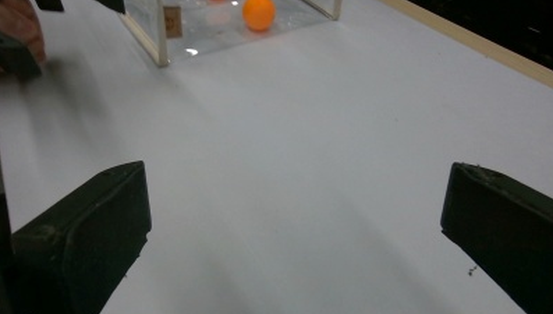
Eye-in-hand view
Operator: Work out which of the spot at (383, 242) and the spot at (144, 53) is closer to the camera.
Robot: The spot at (383, 242) is closest.
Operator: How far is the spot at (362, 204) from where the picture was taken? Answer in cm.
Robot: Around 22.2 centimetres.
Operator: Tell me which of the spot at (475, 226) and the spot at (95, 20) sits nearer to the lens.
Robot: The spot at (475, 226) sits closer.
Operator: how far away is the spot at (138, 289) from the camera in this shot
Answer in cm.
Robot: Maybe 17.1 centimetres.
